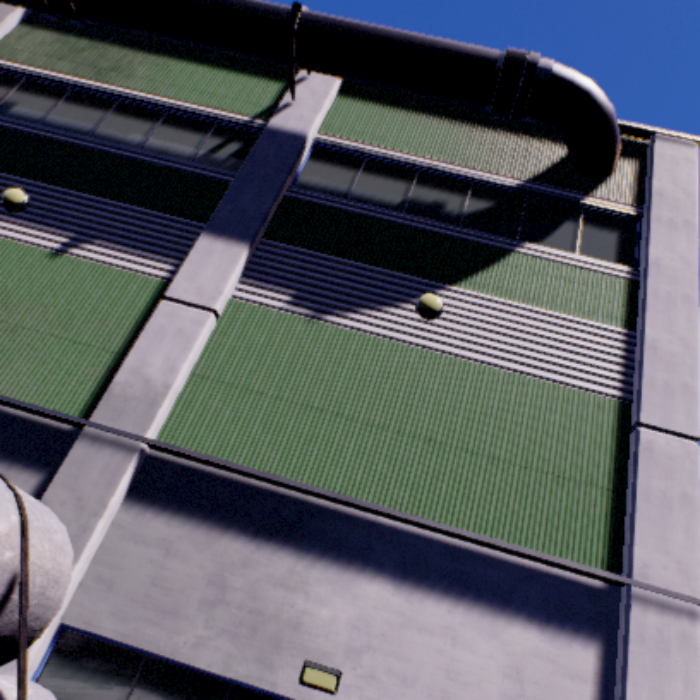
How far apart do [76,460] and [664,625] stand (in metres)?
8.31

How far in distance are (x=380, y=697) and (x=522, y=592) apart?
232 centimetres

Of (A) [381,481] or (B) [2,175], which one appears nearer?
(A) [381,481]

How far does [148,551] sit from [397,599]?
3.44m

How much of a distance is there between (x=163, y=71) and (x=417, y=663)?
13.4 m

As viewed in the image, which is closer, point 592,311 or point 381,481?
point 381,481

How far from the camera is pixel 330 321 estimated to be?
9566 millimetres

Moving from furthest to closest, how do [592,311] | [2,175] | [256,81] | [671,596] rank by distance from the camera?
[256,81] → [2,175] → [592,311] → [671,596]

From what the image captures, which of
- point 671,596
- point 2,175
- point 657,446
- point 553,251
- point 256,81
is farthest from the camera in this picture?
point 256,81

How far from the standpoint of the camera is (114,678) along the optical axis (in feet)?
21.6

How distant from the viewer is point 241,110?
12.7 m

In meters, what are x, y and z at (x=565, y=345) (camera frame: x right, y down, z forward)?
(3.72, -0.04, 9.37)

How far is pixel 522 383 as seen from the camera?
8928 mm

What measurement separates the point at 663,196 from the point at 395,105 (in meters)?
6.07

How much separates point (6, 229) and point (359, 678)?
9.88 metres

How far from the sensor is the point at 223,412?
337 inches

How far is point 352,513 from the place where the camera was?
302 inches

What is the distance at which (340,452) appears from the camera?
8200mm

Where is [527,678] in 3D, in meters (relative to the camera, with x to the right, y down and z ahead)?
(2.25, 4.16, 6.49)

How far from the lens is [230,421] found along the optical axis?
333 inches

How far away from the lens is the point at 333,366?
29.7ft

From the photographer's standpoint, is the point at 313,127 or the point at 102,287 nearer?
the point at 102,287

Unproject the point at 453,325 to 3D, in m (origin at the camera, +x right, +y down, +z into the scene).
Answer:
(1.82, -0.40, 9.57)
